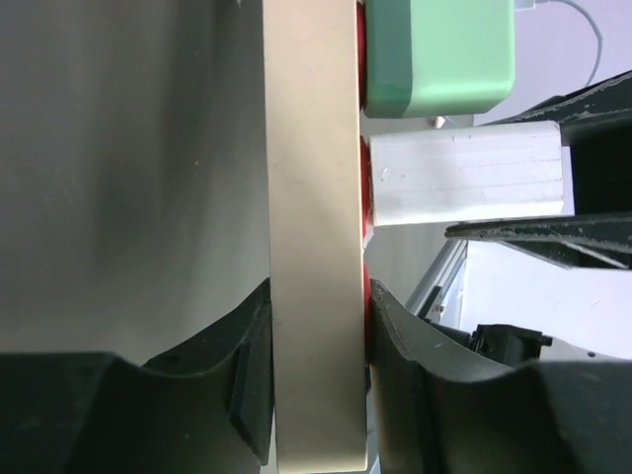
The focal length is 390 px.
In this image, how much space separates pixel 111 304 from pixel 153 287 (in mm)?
17

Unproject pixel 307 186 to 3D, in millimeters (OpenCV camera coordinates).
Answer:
(-4, -15, 113)

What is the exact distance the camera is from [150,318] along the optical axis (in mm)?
148

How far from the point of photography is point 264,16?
0.361 feet

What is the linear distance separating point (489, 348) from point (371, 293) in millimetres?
396

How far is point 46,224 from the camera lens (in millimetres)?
110

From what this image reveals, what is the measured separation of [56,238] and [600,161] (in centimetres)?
21.4

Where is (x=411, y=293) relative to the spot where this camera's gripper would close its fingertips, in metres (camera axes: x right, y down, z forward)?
(0.110, 0.050, 0.327)

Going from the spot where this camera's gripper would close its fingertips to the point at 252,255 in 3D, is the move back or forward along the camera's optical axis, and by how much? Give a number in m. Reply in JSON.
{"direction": "forward", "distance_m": 0.045}

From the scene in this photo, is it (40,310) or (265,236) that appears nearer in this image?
(40,310)

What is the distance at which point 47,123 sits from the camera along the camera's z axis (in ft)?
0.35

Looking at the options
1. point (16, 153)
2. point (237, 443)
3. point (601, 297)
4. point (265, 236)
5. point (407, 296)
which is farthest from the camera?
point (601, 297)

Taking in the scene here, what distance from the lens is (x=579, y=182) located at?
179mm

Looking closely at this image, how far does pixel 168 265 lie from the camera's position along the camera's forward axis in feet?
0.49

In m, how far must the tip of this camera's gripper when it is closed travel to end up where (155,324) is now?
0.07

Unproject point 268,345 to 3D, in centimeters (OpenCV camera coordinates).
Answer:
(-1.5, 3.1, 11.1)

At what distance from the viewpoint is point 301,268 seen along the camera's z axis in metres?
0.12

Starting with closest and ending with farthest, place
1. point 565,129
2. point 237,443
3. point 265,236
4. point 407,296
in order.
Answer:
point 237,443 → point 565,129 → point 265,236 → point 407,296

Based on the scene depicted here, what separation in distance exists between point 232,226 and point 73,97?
8.3 cm

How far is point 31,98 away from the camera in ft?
0.33

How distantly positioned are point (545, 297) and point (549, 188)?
0.75m

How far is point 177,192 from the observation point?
0.485 feet

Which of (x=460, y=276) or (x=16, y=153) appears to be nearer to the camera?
(x=16, y=153)

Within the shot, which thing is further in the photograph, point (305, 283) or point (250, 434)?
point (305, 283)

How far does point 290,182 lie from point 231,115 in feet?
0.23

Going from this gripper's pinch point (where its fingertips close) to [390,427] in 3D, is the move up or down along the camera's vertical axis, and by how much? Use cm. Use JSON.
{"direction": "down", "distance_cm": 2.6}

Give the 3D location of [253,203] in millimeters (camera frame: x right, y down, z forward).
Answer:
(-33, -16, 188)
